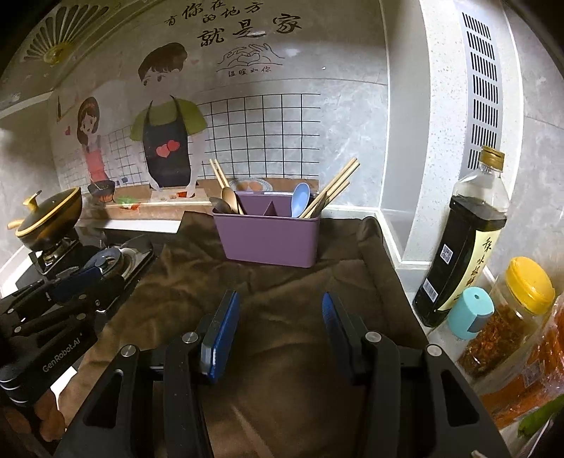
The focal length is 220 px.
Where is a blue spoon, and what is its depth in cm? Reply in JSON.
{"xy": [300, 196], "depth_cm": 38.0}
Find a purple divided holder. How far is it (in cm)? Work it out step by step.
Location: (265, 236)
Edges: (215, 223), (318, 233)
Span in pixels = sqrt((318 - 215)**2 + (233 - 223)**2) = 103 px
Real span ~ 18.0 cm
Depth = focal length * real span / span in pixels = 220 * 18.0 / 103 = 38.4 cm
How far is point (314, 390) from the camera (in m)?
0.205
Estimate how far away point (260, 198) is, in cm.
41.2
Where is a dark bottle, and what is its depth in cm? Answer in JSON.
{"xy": [467, 237], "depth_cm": 18.0}
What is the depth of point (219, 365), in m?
0.068
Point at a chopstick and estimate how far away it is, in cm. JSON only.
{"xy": [351, 166], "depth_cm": 30.7}
